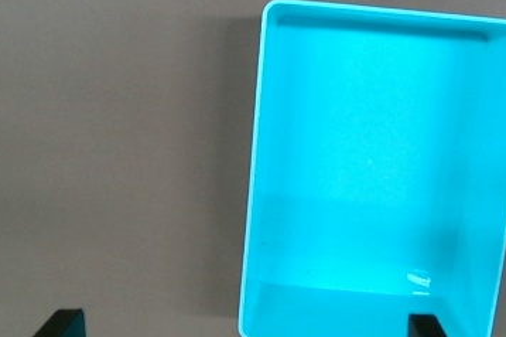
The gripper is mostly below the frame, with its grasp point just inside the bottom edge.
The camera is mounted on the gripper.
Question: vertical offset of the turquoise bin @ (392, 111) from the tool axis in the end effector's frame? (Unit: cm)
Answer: up: 3

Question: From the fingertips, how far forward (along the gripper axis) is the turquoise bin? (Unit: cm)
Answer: 39

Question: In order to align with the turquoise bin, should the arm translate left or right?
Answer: right

